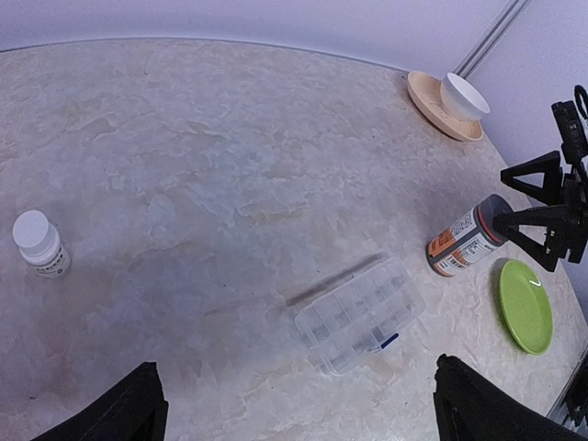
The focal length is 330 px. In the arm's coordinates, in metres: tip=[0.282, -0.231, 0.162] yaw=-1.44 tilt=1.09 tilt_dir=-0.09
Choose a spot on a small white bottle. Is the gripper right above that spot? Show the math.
Small white bottle: at (38, 239)
Where the gripper would land: (221, 398)
Offset right in the picture ~ -0.143 m
Offset up in the picture ~ 0.074 m
Picture right, in the arm's axes = (cos(yaw), sin(yaw)) = (cos(-1.44), sin(-1.44)) = (0.130, -0.991)
Picture up, in the arm's axes = (-sin(yaw), cos(yaw)) = (0.991, 0.130)
Move = offset right * picture right + offset up * picture up = -0.143 * (0.130, -0.991) + 0.074 * (0.991, 0.130) = (0.055, 0.151) m
Goal = tip + move = (0.282, -0.231) + (0.055, 0.151) = (0.337, -0.080) m
Length of the move = sqrt(0.055**2 + 0.151**2) = 0.161 m
Lined up (within 0.02 m)? 0.161 >= 0.02, so no
